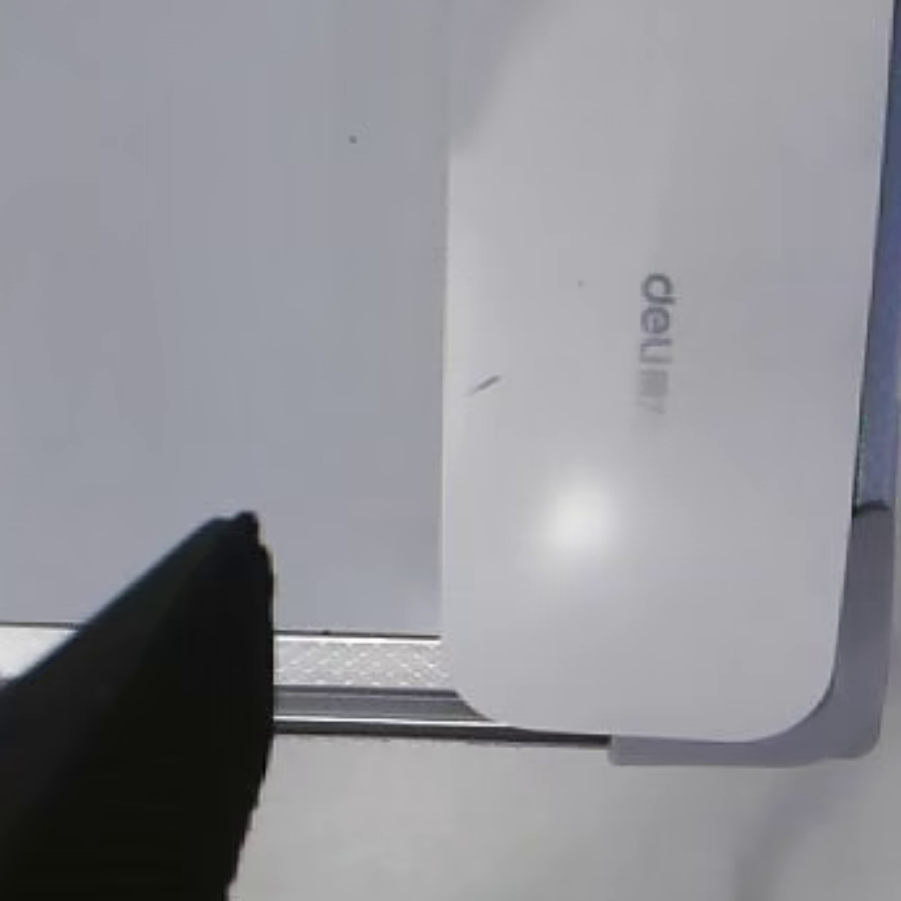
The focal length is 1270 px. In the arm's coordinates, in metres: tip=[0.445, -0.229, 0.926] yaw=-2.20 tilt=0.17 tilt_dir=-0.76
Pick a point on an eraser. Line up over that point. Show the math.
Eraser: at (662, 292)
Spot straight below the gripper: (574, 387)
Error right in the image ~ 0.012 m
Error up in the image ~ 0.014 m
Image right, in the arm's axes = (cos(yaw), sin(yaw)) = (cos(-2.20), sin(-2.20)) = (-0.589, -0.808)
Image up, in the arm's axes = (-sin(yaw), cos(yaw)) = (0.808, -0.589)
Move = error right * image right + error up * image up = 0.012 * (-0.589, -0.808) + 0.014 * (0.808, -0.589) = (0.004, -0.018) m
New position = tip + move = (0.445, -0.229) + (0.004, -0.018) = (0.449, -0.247) m
Length of the move = sqrt(0.004**2 + (-0.018)**2) = 0.018 m
Lined up before moving (within 0.02 m)? 0.018 < 0.02, so yes
